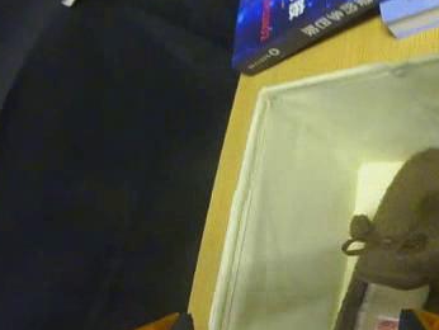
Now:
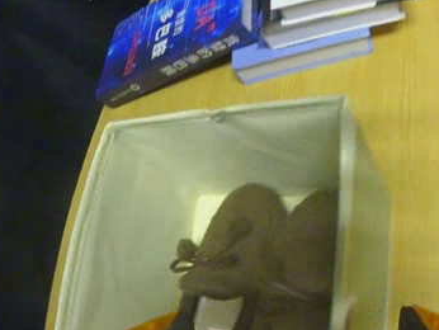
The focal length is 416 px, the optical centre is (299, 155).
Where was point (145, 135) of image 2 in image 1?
[303, 99]
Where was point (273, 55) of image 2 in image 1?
[427, 4]
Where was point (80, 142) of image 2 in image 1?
[219, 117]
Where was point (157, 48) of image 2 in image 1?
[294, 8]
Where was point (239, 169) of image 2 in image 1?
[411, 132]
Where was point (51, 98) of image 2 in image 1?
[181, 75]
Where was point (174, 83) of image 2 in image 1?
[317, 44]
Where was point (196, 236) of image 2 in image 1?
[368, 212]
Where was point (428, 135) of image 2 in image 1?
out of view
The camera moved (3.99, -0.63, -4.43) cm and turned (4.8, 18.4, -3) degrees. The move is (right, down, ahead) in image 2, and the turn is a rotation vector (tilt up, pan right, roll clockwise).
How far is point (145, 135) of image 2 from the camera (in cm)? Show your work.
Same point in image 1: (303, 99)
Lens distortion: too large to triangulate
Estimated depth ≈ 31.4 cm
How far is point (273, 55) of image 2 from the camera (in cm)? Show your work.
Same point in image 1: (427, 4)
Lens distortion: too large to triangulate
Estimated depth ≈ 46.9 cm
